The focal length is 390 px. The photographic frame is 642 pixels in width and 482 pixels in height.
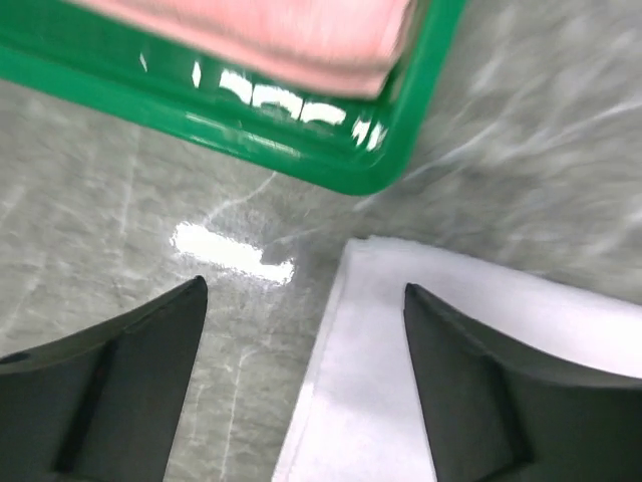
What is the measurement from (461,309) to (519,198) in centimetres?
6.7

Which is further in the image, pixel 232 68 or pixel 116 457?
pixel 232 68

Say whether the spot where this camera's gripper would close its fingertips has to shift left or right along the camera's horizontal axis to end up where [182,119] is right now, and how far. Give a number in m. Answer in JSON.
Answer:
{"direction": "left", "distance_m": 0.044}

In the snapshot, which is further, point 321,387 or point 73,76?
point 321,387

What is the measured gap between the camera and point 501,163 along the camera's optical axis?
0.198 meters

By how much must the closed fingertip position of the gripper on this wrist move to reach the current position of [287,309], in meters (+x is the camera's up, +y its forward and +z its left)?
(-0.020, 0.075, 0.012)

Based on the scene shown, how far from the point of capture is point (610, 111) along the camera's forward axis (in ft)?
0.622

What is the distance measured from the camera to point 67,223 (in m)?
0.222

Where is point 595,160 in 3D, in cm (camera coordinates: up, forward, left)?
(4.2, 19.5, -13.9)

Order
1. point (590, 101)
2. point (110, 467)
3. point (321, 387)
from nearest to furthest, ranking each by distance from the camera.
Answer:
point (110, 467) < point (590, 101) < point (321, 387)

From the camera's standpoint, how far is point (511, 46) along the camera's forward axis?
18.6cm

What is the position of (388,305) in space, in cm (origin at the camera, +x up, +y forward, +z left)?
(-3.5, 22.0, -3.9)

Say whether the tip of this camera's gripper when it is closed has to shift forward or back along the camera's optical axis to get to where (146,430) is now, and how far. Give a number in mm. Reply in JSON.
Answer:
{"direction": "back", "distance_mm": 48}

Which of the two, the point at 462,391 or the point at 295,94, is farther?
the point at 295,94

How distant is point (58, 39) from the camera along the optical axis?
7.69 inches

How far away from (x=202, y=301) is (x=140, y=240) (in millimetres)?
98

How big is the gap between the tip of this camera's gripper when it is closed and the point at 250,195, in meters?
0.082

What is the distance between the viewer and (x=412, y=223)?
20.8cm

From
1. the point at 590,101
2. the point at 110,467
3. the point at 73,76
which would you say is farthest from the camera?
the point at 590,101

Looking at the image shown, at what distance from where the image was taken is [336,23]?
15.5cm

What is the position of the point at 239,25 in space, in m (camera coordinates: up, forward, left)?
(0.093, 0.166, 0.034)

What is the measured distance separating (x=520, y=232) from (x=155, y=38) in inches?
8.27

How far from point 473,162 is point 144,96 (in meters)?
0.154

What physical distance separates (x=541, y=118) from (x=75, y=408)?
21.7 cm

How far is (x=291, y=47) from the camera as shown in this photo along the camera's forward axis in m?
0.165

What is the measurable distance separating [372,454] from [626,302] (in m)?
0.170

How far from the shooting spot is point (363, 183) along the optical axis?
14.5cm
